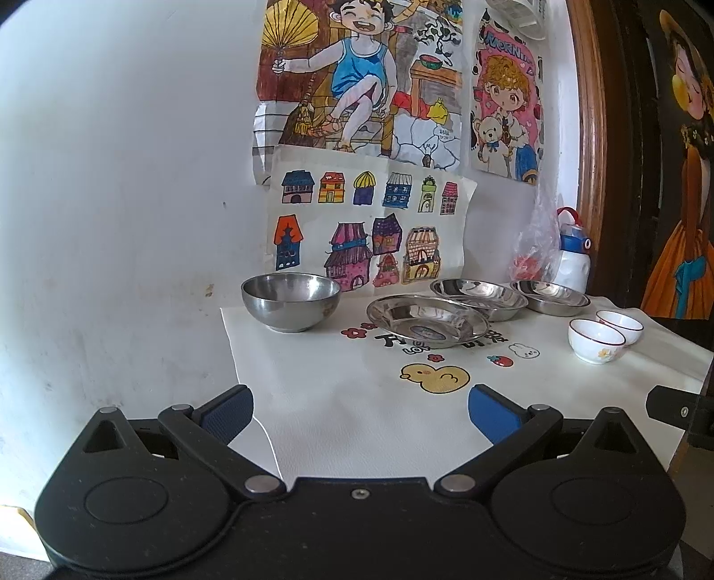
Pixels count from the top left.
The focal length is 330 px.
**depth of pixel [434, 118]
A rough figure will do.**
0.50 meters

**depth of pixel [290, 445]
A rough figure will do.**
0.22 meters

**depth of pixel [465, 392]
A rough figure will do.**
0.29 meters

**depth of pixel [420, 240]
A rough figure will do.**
0.57 meters

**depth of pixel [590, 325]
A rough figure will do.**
0.38 meters

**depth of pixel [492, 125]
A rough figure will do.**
0.56 meters

